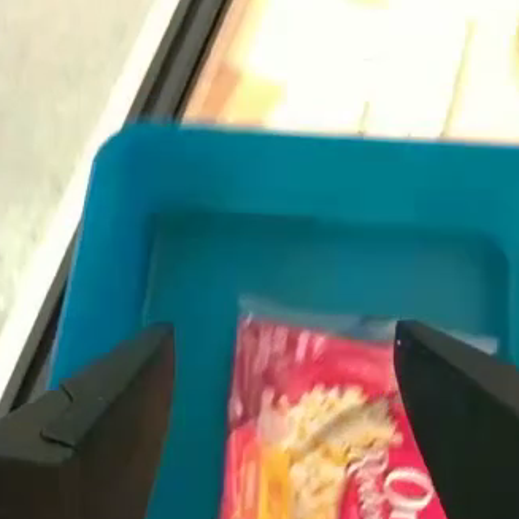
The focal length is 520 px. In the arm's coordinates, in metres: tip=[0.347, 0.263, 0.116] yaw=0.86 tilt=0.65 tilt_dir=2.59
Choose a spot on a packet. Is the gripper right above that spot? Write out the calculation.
Packet: pixel (340, 421)
Spot straight below the gripper: (299, 369)
Gap right in the image ≈ 0.016 m
Gap up in the image ≈ -0.020 m
Image right, in the arm's axes = (cos(yaw), sin(yaw)) = (cos(0.86), sin(0.86)) = (0.652, 0.758)
Image up, in the arm's axes = (-sin(yaw), cos(yaw)) = (-0.758, 0.652)
Move = gap right × image right + gap up × image up = 0.016 × (0.652, 0.758) + (-0.020) × (-0.758, 0.652) = (0.026, -0.001) m
New position = tip + move = (0.347, 0.263) + (0.026, -0.001) = (0.373, 0.262) m
Length of the move = √(0.026² + (-0.001)²) = 0.026 m
Lined up (within 0.02 m)? 0.026 ≥ 0.02, so no
